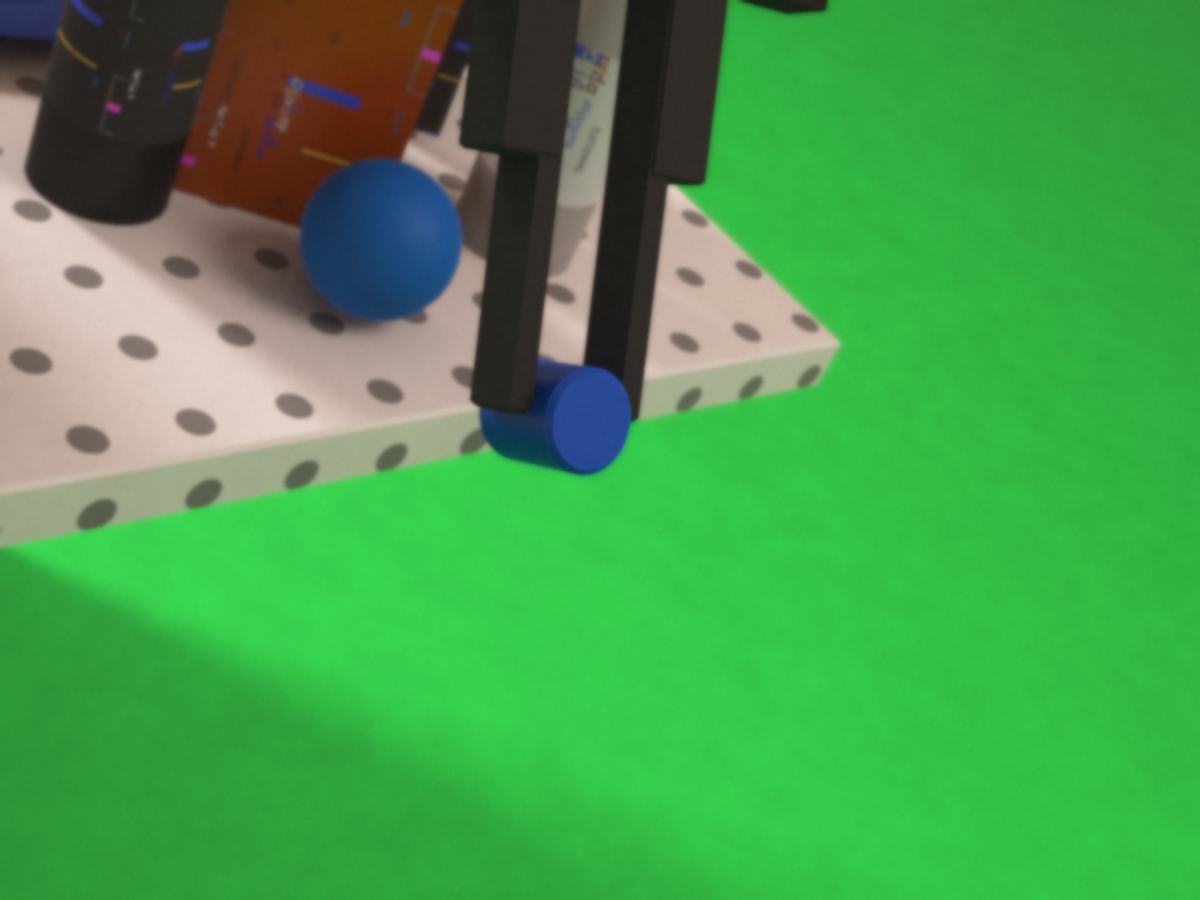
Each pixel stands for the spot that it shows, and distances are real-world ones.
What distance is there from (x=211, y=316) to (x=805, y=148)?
2.48 metres

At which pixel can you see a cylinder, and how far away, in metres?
(564, 421), 0.433 metres

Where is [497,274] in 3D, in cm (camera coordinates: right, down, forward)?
(-2.4, -4.1, 43.8)

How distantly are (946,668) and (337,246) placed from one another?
152.6 centimetres

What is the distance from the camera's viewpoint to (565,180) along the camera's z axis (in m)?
0.83

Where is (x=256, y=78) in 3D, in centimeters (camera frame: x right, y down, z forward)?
(-14.2, -15.3, 77.5)

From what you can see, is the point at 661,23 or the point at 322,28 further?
the point at 322,28

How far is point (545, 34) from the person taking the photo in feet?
1.39

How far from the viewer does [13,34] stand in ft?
2.68

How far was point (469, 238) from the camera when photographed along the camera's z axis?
33.90 inches

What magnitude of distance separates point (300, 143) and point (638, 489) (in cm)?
141.1

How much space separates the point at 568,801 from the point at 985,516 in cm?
90.4

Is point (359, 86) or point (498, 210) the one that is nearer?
point (498, 210)

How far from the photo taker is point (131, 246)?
2.496ft

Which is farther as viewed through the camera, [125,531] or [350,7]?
[125,531]

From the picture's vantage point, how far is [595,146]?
82.6cm

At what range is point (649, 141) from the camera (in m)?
0.45

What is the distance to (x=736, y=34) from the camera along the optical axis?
11.201 feet
